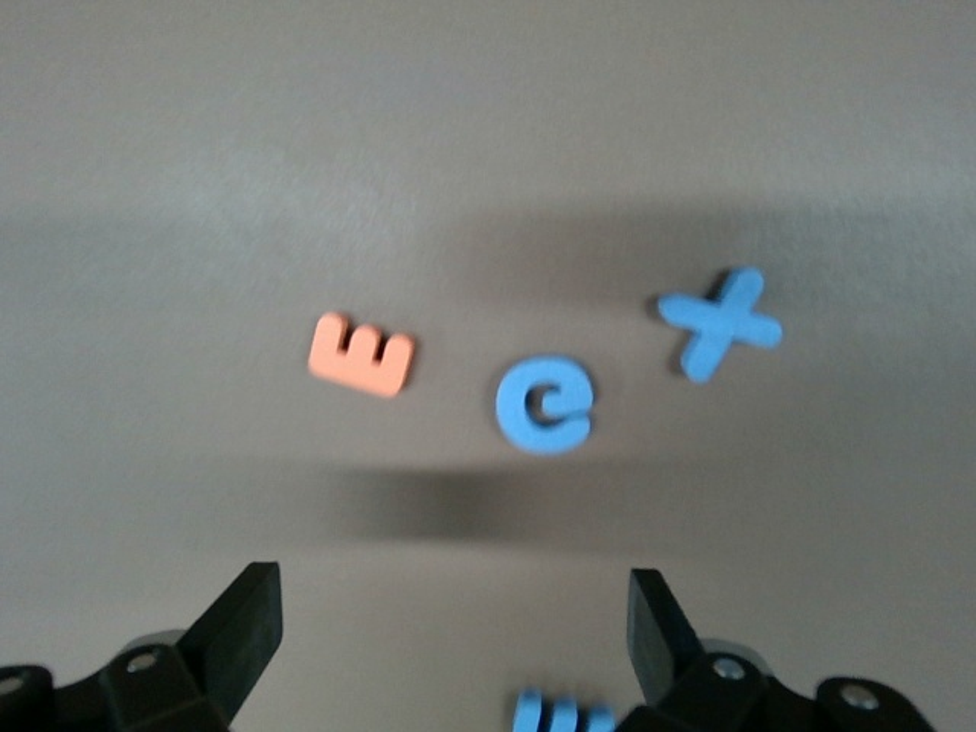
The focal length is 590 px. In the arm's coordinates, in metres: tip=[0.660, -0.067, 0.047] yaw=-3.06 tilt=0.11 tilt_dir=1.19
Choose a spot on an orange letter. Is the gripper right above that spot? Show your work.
Orange letter: at (354, 366)
Going straight down, the gripper lands at: (470, 521)
Offset right in the picture: about -0.035 m
Offset up in the picture: about 0.058 m
Picture right, in the arm's axes = (cos(yaw), sin(yaw)) = (cos(-3.06), sin(-3.06)) = (-0.997, -0.082)
Picture up, in the arm's axes = (-sin(yaw), cos(yaw)) = (0.082, -0.997)
Move = offset right * picture right + offset up * picture up = -0.035 * (-0.997, -0.082) + 0.058 * (0.082, -0.997) = (0.040, -0.055) m
New position = tip + move = (0.660, -0.067) + (0.040, -0.055) = (0.700, -0.122) m
Length of the move = sqrt(0.040^2 + (-0.055)^2) = 0.068 m
Lined up (within 0.02 m)? 0.068 >= 0.02, so no
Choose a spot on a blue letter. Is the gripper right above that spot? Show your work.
Blue letter: at (565, 385)
Going straight down, the gripper lands at: (470, 521)
Offset right in the picture: about 0.033 m
Offset up in the picture: about 0.050 m
Picture right, in the arm's axes = (cos(yaw), sin(yaw)) = (cos(-3.06), sin(-3.06)) = (-0.997, -0.082)
Picture up, in the arm's axes = (-sin(yaw), cos(yaw)) = (0.082, -0.997)
Move = offset right * picture right + offset up * picture up = 0.033 * (-0.997, -0.082) + 0.050 * (0.082, -0.997) = (-0.029, -0.053) m
New position = tip + move = (0.660, -0.067) + (-0.029, -0.053) = (0.631, -0.120) m
Length of the move = sqrt((-0.029)^2 + (-0.053)^2) = 0.060 m
Lined up (within 0.02 m)? 0.060 >= 0.02, so no
